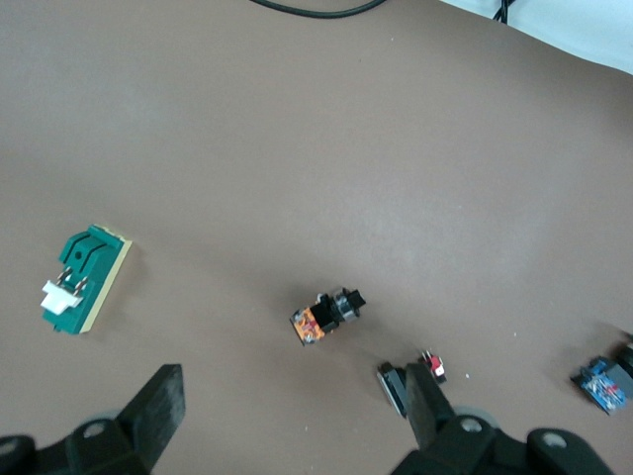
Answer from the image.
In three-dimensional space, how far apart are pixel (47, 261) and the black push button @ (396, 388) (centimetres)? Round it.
43 centimeters
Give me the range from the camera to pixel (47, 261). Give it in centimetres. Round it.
46 centimeters
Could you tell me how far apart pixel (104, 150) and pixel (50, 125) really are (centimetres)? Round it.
8 centimeters
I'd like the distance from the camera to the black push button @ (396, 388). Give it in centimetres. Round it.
38 centimeters
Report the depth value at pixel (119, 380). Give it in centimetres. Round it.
45 centimeters
